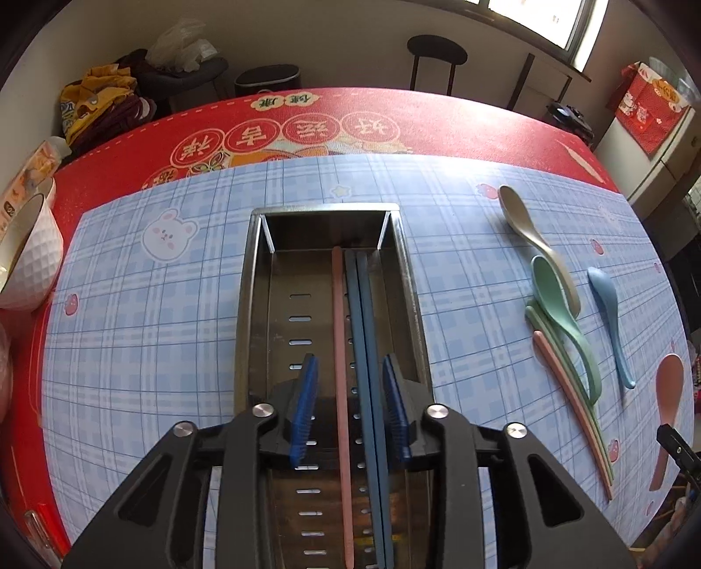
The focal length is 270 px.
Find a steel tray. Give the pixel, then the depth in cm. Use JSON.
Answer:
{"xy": [246, 307], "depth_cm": 13.4}

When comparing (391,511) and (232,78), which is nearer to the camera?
(391,511)

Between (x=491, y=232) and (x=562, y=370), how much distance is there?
14.0cm

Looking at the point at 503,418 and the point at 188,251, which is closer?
the point at 503,418

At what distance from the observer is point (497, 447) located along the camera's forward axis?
63 mm

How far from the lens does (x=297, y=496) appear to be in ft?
0.405

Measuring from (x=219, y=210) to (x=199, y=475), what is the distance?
21.4 centimetres

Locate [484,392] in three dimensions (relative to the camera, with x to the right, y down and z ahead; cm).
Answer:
(9.3, 6.9, 15.8)

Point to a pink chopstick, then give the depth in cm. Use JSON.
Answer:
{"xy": [338, 328], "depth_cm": 17.1}

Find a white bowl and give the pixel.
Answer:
(31,263)

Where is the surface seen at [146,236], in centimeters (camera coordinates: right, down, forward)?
(-18.9, -5.1, 19.7)

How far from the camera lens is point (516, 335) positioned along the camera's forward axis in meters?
0.178

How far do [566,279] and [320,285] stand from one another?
0.214 metres

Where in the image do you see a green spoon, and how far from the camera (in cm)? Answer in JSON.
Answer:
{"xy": [557, 307], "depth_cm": 17.9}

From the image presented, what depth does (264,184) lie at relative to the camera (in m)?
0.229

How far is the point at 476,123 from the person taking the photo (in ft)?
1.074

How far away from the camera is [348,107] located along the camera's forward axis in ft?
1.013

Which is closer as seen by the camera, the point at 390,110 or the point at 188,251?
the point at 188,251

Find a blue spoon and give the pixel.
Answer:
[609, 315]

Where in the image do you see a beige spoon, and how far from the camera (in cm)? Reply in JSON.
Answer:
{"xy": [522, 223], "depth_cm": 21.6}

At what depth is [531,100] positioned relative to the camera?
36.30 inches

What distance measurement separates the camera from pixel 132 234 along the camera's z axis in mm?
198

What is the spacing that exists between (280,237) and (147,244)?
136 millimetres
